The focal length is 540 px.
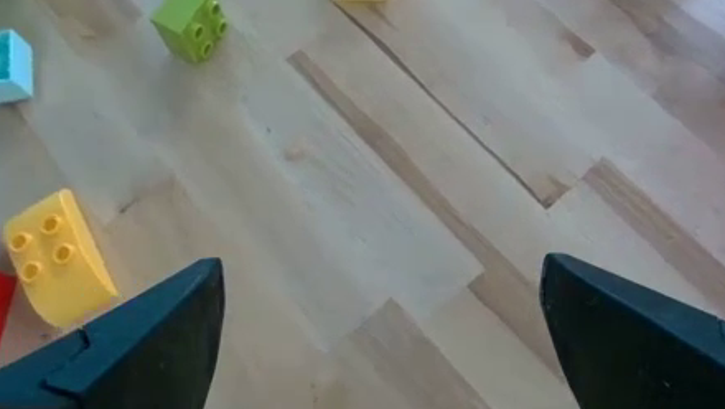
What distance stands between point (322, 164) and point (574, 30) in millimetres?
160

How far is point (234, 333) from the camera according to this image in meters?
0.26

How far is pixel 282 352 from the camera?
0.26 meters

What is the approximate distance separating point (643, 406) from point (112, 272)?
25.0 cm

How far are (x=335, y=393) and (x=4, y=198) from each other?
0.20 metres

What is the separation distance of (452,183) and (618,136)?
92 mm

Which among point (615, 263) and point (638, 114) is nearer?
point (615, 263)

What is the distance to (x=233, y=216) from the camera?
0.27 meters

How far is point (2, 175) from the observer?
0.923 feet

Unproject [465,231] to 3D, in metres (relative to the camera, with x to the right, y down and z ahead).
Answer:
(0.051, 0.013, 0.271)

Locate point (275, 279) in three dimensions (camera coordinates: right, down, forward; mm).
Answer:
(-43, 37, 265)

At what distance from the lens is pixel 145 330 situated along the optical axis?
7.3 cm

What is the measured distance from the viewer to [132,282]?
0.27 metres

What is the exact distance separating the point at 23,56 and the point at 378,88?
194 millimetres

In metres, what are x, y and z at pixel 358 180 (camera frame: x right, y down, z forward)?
(-0.002, -0.012, 0.279)

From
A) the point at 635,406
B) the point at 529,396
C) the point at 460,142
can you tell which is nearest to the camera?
the point at 635,406

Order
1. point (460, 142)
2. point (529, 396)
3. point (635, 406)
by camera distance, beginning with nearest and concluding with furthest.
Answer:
point (635, 406)
point (529, 396)
point (460, 142)

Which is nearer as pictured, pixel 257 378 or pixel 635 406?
pixel 635 406

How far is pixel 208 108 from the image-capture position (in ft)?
0.95

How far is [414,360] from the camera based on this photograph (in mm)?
254

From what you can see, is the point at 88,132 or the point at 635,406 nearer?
the point at 635,406

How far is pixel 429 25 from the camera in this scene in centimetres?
30.4

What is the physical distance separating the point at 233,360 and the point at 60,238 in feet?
0.33
